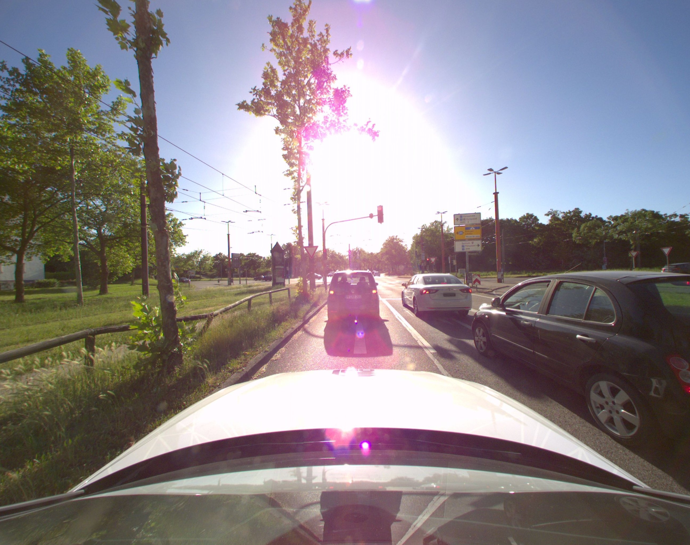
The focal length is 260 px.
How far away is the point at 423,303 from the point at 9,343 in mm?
10396

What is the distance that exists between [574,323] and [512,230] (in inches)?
2675

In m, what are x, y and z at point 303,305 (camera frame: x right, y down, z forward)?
(-1.96, 1.42, 10.94)

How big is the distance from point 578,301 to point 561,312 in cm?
24

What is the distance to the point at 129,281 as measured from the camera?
51.6 m

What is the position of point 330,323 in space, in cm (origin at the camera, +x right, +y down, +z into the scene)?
(-60, 162, 804)

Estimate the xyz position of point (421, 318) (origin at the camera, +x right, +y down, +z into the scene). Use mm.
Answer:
(2344, 1523, 8431)

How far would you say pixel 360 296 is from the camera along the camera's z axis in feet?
26.8

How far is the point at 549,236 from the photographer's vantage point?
202 ft

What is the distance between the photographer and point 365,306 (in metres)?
8.03

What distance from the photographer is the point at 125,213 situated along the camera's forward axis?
23.4 m

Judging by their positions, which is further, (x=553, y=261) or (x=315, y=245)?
(x=553, y=261)

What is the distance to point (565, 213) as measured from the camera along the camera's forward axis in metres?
62.9

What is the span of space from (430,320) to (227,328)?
5669mm

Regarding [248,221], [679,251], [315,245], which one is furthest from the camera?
[679,251]

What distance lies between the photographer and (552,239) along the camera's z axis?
61.1 m

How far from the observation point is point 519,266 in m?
64.0

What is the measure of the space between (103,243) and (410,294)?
108 feet

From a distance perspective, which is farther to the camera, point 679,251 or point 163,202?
point 679,251

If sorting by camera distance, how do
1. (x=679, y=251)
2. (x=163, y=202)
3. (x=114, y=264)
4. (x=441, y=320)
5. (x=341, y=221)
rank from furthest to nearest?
(x=679, y=251) > (x=114, y=264) > (x=341, y=221) > (x=441, y=320) > (x=163, y=202)

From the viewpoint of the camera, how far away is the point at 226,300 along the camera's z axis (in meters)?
14.5

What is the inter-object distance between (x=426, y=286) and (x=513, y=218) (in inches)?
2935
